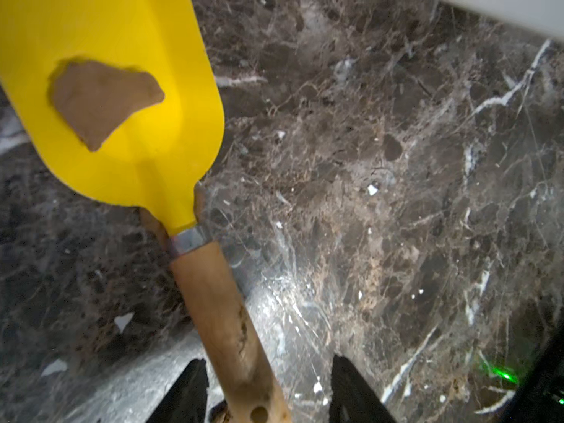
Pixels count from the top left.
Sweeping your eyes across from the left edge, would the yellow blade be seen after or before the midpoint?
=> Before.
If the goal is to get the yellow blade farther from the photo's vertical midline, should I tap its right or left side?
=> Right.
